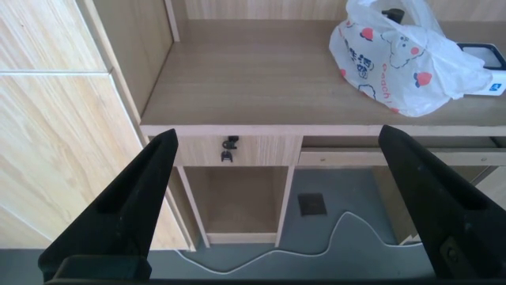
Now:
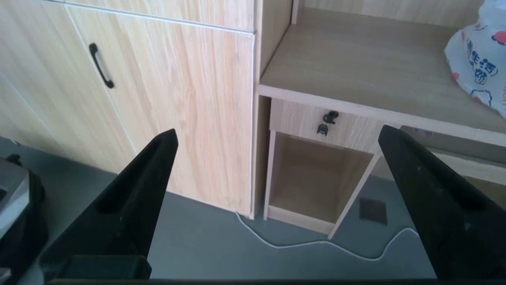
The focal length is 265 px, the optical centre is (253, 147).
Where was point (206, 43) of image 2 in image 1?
[56, 91]
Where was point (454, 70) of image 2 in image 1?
[340, 66]
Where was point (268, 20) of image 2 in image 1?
[128, 52]
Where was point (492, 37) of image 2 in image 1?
[361, 34]
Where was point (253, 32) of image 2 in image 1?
[107, 71]
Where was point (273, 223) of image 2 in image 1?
[217, 248]
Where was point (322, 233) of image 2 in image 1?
[269, 243]
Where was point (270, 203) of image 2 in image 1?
[207, 231]
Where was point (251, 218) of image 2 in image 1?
[193, 250]
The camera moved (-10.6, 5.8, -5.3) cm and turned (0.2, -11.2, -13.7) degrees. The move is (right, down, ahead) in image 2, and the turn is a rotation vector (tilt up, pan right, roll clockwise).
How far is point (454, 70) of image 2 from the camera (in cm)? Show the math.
Same point in image 1: (340, 66)
Lens distortion: small
With the camera's turn undone = (340, 66) rotated by (-0.2, 11.2, 13.7) degrees = (421, 91)
Parallax in x = 421 - 454 = -33 px
Pixels from centre = 421 - 253 = 168 px
Depth = (focal length · move right - pixels from centre · move ahead) / parallax = (265 · (-10.6) - 168 · (-5.3)) / (-33) = (-2809 - (-890.4)) / (-33) = -1918.6 / (-33) = 58.1 cm
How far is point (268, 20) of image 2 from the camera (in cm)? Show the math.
Same point in image 1: (128, 52)
Lens distortion: small
With the camera's turn undone = (128, 52) rotated by (-0.2, 11.2, 13.7) degrees = (210, 39)
Parallax in x = 210 - 268 = -58 px
Pixels from centre = 210 - 253 = -43 px
Depth = (focal length · move right - pixels from centre · move ahead) / parallax = (265 · (-10.6) - (-43) · (-5.3)) / (-58) = (-2809 - 227.9) / (-58) = -3036.9 / (-58) = 52.4 cm
